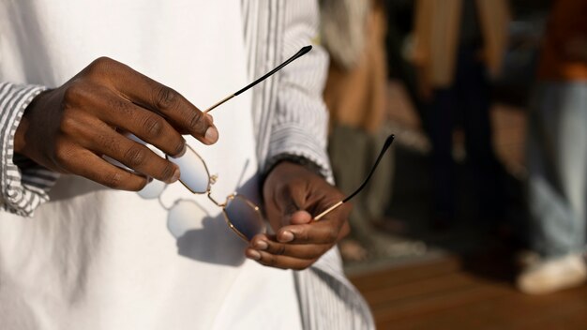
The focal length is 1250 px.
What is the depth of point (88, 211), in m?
1.04
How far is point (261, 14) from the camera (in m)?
1.10
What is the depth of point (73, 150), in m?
0.95
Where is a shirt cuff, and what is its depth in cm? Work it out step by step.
Pixel: (298, 149)
Edges: (271, 139), (329, 164)
Size in pixels = √((329 − 271)² + (164 − 139)²) = 63 px
Actual size ≈ 5.6 cm
Distance from the camera = focal length × actual size ÷ size in pixels = 1250 × 5.6 ÷ 63 = 111.1 cm
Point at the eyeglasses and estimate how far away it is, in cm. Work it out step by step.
Pixel: (235, 202)
Edges: (192, 192), (393, 138)
Size in pixels = √((393 − 192)² + (192 − 138)²) = 208 px
Actual size ≈ 17.6 cm
Distance from the camera = focal length × actual size ÷ size in pixels = 1250 × 17.6 ÷ 208 = 105.8 cm
